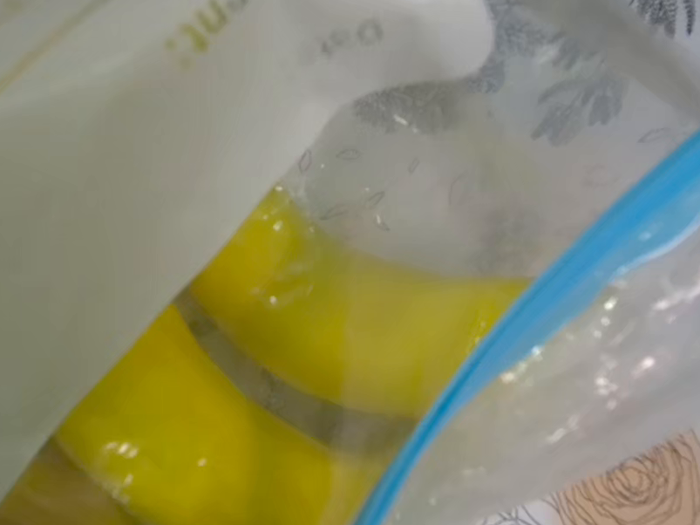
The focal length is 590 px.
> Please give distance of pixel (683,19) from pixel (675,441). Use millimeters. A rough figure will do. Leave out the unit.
111
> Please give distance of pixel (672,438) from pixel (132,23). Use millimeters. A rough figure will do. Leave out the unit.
152
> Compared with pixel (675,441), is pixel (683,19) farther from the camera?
yep
